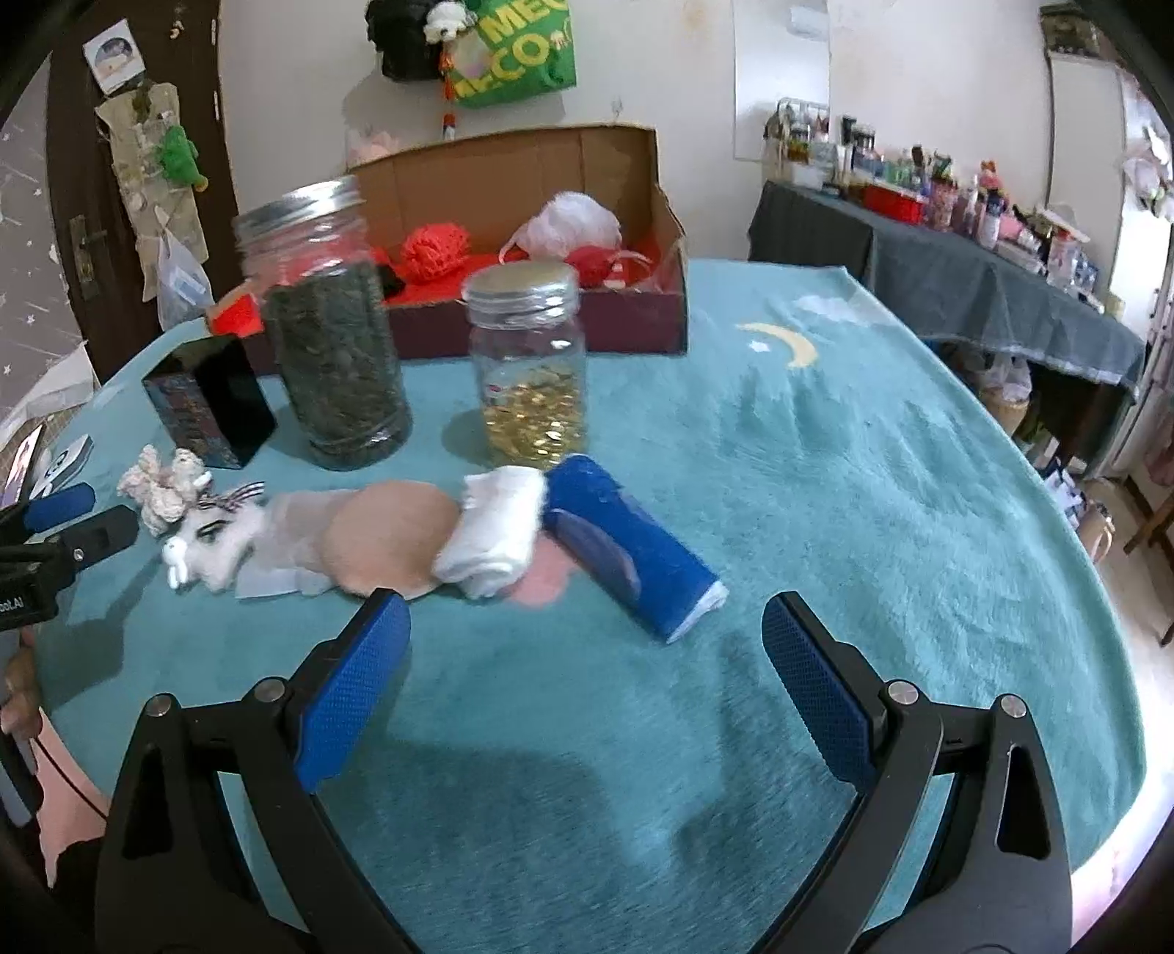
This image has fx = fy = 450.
How much distance lies between the blue rolled cloth at pixel x=632, y=551 and the white rolled cloth at pixel x=500, y=529, point to point, in mm?

40 mm

What's the minimum gripper opening that fits around the blue rolled cloth at pixel x=632, y=551, in mm?

27 mm

